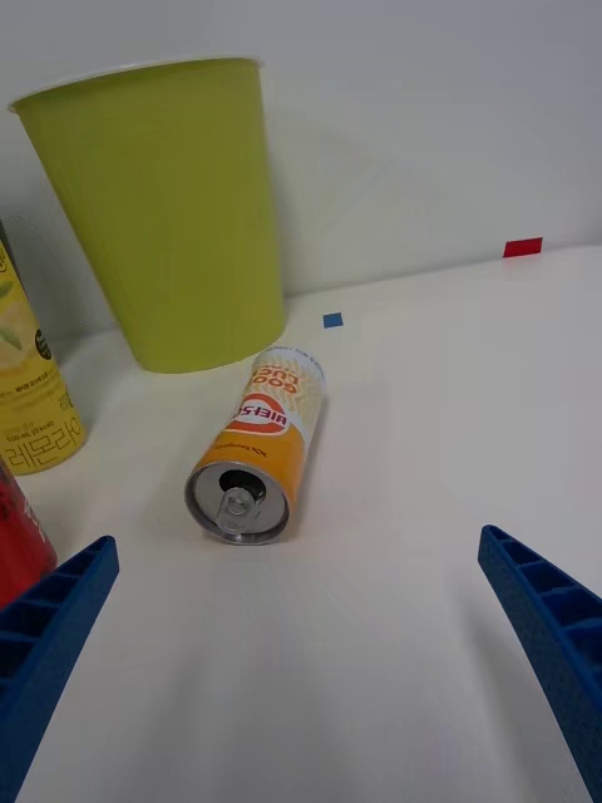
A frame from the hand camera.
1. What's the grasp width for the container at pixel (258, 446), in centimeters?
5 cm.
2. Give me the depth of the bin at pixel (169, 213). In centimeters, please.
37 cm.
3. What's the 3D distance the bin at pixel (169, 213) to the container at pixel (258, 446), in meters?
0.23 m.
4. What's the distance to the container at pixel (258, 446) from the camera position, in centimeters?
23 cm.
